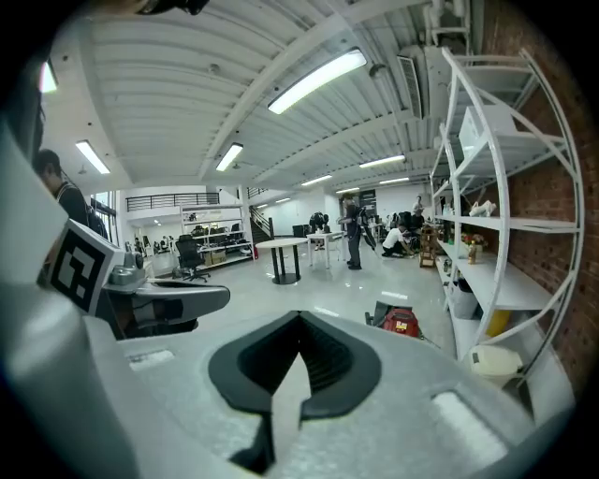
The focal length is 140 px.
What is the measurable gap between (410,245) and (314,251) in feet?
9.676

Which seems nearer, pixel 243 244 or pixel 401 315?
pixel 401 315

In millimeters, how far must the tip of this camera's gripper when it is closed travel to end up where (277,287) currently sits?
2362

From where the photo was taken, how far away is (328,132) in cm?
246.6

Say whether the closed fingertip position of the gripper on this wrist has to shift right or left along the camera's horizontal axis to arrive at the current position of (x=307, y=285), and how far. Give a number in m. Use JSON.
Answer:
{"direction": "right", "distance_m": 0.111}

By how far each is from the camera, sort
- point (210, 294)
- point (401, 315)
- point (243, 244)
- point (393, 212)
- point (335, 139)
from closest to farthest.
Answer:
point (210, 294) → point (401, 315) → point (335, 139) → point (243, 244) → point (393, 212)

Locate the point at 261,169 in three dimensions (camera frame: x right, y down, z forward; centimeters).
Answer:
(-122.6, -222.6, 402.5)

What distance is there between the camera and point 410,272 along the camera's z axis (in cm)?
219.3

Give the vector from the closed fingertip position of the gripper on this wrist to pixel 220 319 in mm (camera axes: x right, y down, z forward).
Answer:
(-988, 908, 1372)

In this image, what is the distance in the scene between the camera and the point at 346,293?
74.93 inches

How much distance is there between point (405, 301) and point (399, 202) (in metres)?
4.763

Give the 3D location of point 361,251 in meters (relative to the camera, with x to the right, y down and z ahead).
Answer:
(1.888, 0.301, 4.214)

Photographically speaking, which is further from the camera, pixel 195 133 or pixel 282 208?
pixel 282 208

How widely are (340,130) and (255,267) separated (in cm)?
379.8

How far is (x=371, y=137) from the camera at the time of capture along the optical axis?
8.677ft

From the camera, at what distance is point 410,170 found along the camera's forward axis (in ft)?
14.201

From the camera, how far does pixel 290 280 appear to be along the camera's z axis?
8.451 ft

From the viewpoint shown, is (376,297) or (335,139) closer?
(376,297)

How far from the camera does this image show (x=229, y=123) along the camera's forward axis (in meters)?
1.646

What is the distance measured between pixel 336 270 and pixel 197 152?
153.43 inches

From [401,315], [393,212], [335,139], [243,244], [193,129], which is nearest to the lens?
[401,315]

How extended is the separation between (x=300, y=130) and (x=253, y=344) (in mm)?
3197

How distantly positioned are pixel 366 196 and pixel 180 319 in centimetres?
604.1

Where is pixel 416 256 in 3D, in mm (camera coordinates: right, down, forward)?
(2844, 378, 2940)

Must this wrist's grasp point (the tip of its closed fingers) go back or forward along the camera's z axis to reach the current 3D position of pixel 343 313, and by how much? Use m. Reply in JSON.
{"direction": "forward", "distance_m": 1.353}

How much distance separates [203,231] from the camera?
142.56 inches

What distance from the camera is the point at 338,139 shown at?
99.52 inches
